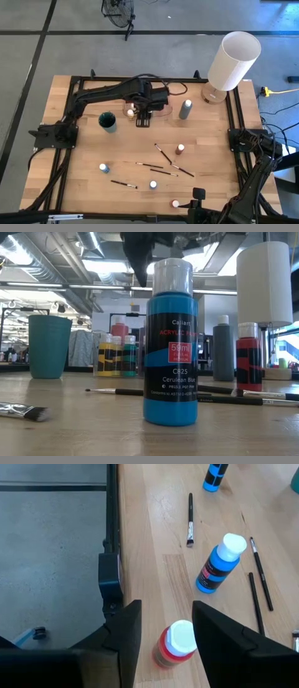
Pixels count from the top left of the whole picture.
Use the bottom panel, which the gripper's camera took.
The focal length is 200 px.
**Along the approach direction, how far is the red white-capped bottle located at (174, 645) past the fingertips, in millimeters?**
34

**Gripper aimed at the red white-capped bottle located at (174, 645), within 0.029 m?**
no

